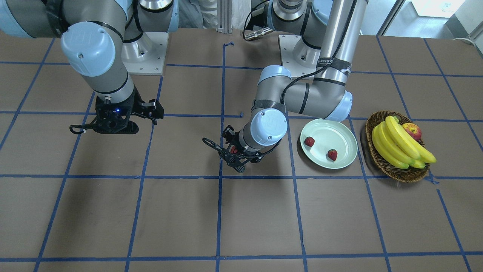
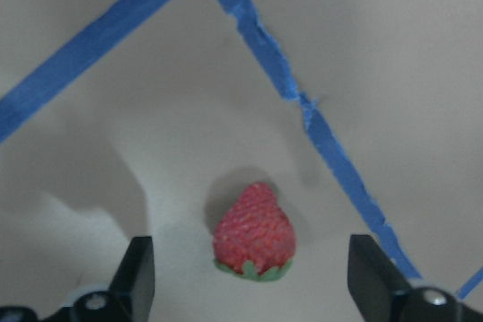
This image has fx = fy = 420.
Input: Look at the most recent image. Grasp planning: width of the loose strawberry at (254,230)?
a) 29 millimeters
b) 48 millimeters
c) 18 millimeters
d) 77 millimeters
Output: a
